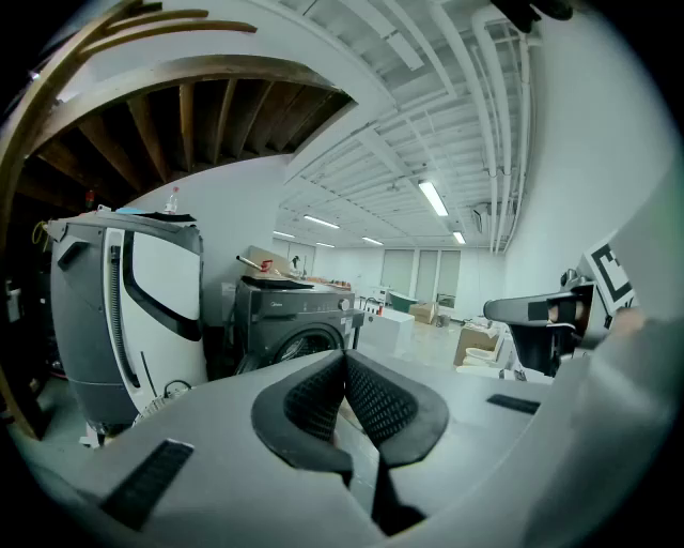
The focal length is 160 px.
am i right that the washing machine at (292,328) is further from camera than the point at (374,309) no
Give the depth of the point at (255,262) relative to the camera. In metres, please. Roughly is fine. 1.78 m
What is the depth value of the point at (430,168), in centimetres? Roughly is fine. 204 cm
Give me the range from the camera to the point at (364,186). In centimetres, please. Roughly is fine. 299 cm
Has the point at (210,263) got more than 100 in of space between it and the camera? no
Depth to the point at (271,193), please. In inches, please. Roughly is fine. 79 in
